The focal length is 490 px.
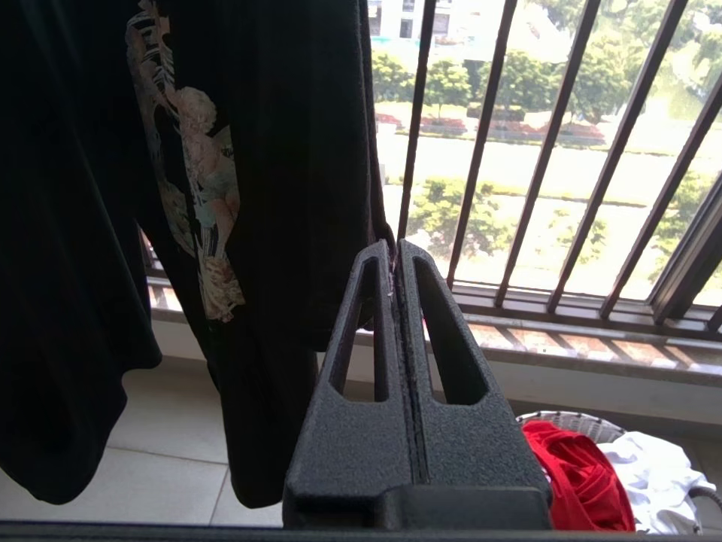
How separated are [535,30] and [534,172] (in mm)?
267

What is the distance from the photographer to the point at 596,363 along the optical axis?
114.1cm

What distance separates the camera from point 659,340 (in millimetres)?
1169

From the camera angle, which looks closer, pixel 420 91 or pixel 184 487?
pixel 420 91

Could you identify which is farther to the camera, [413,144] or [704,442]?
[704,442]

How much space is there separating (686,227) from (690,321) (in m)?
0.253

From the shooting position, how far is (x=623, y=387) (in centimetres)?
118.6

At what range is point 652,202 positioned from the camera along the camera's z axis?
1022 millimetres

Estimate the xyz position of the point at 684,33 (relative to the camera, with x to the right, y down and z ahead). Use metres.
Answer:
(0.526, -0.387, 0.807)

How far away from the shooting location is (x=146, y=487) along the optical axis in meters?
1.158

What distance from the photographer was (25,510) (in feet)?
3.578

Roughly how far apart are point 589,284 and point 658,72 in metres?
0.503

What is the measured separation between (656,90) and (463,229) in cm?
42.8

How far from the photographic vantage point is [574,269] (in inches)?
45.72

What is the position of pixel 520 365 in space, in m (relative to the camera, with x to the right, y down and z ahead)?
(0.381, 0.226, 1.177)

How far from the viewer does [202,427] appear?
1260 millimetres
